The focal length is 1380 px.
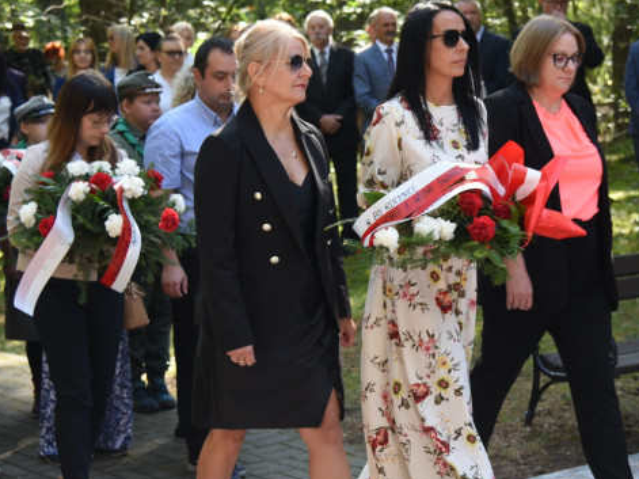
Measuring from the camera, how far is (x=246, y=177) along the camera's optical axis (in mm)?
5129

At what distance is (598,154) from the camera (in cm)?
581

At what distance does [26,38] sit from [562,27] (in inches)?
434

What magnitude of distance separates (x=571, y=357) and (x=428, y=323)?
77 centimetres

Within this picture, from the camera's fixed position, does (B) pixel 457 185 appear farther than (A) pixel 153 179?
No

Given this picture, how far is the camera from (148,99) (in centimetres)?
809

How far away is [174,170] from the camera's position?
23.7 ft

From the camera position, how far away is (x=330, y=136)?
13.3m

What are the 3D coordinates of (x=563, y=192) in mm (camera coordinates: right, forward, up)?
(1017, 5714, 198)

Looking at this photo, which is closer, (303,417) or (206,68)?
(303,417)

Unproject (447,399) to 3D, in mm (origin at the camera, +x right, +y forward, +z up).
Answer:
(499, 5396, -626)

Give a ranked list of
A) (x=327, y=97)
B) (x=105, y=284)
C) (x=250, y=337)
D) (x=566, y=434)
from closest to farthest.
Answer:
(x=250, y=337) < (x=105, y=284) < (x=566, y=434) < (x=327, y=97)

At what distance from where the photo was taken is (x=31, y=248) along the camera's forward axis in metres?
6.71

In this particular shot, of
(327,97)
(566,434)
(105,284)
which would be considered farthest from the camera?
(327,97)

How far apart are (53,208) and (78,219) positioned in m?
0.19

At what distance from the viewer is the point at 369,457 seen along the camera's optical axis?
555 cm

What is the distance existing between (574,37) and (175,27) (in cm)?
716

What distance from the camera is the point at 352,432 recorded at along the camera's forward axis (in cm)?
821

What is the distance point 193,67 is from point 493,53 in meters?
5.59

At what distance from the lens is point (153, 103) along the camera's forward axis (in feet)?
26.6

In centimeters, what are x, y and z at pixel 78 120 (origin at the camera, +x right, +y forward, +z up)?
(-118, 681, 59)

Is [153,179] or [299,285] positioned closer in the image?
[299,285]

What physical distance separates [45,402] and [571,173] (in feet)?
11.7
